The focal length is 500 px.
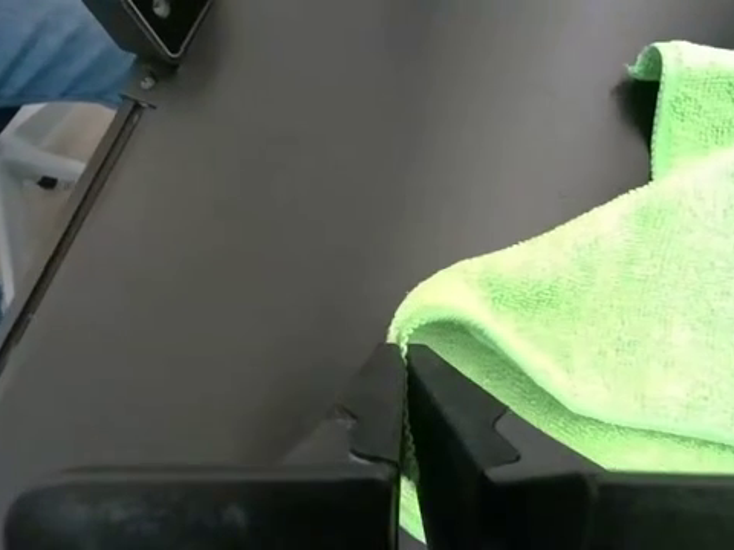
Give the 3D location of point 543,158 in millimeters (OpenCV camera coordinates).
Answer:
(74, -49, 210)

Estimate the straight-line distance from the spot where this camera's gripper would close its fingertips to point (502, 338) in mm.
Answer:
54

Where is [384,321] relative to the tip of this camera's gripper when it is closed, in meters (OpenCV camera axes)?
(-0.002, -0.001, 0.088)

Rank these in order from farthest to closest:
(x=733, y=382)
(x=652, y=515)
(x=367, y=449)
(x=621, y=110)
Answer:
(x=621, y=110)
(x=733, y=382)
(x=367, y=449)
(x=652, y=515)

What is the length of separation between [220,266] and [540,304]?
12.6 cm

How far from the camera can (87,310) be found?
0.205m

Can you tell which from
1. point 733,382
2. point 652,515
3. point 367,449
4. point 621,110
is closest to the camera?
point 652,515

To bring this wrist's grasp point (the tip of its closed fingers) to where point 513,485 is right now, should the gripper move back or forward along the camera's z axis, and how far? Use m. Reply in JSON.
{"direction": "back", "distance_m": 0.057}

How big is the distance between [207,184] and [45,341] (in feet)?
0.308

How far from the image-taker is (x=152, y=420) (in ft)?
0.632

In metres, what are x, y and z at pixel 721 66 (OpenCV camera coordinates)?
(0.131, -0.077, 0.185)

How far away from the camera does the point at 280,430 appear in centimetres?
18.9

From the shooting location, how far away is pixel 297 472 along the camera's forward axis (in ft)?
0.117

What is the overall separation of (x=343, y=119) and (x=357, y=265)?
0.067m

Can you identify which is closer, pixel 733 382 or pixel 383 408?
pixel 383 408

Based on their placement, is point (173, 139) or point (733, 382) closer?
point (733, 382)

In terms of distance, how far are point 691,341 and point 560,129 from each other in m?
0.100

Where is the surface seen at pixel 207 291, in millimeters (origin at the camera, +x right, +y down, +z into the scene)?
(-66, 7, 204)

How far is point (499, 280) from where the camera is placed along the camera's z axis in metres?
0.160

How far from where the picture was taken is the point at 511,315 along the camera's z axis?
0.160 metres

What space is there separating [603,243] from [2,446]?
238 millimetres

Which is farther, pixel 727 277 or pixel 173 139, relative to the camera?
pixel 173 139

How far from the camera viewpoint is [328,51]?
0.747ft

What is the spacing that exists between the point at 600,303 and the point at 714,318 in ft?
0.128

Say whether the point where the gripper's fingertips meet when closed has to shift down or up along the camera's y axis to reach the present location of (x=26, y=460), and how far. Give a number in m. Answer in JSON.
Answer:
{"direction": "down", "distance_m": 0.054}

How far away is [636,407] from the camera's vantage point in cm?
16.0

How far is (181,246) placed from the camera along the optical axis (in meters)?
0.209
